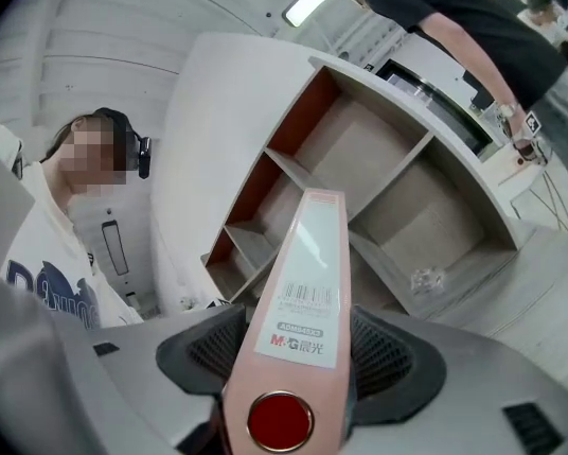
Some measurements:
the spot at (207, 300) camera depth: 1.174 metres
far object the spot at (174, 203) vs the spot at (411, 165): the spot at (174, 203)
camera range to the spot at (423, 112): 0.256 metres
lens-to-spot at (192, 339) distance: 0.046 metres
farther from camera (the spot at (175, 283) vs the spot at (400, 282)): the spot at (175, 283)
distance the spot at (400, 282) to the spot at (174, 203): 1.531 metres
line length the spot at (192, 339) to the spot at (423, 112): 0.531 metres
